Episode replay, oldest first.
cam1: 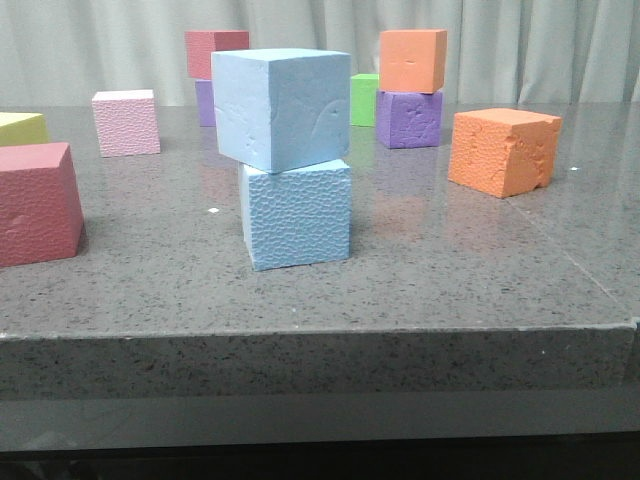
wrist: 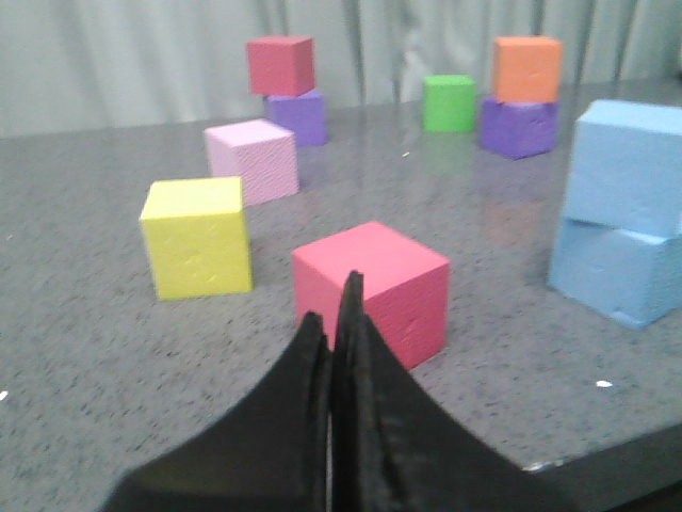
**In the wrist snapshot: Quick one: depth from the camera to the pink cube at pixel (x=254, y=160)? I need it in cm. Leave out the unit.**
46.1

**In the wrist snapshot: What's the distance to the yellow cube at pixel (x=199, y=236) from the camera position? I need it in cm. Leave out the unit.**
32.6

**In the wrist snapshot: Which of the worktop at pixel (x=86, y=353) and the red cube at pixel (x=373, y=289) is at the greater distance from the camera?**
worktop

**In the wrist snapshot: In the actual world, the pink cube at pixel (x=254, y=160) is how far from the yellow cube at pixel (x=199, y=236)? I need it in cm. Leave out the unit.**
15.0

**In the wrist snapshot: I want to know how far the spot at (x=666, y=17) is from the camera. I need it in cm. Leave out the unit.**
94.8

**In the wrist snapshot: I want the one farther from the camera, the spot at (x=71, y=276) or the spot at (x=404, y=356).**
spot at (x=71, y=276)

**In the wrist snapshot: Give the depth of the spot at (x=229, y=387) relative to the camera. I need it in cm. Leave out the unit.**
27.3

